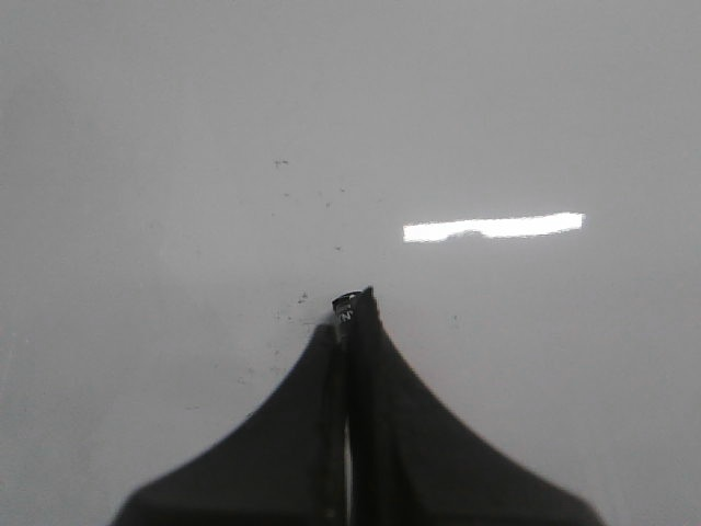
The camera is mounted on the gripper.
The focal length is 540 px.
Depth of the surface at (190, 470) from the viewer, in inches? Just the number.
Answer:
2.5
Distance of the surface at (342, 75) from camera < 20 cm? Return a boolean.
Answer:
false
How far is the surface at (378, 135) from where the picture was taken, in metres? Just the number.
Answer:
0.369
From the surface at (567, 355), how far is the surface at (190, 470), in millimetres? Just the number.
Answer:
334
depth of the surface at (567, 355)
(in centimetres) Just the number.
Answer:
35.3
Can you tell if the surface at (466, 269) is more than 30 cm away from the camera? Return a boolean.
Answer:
true
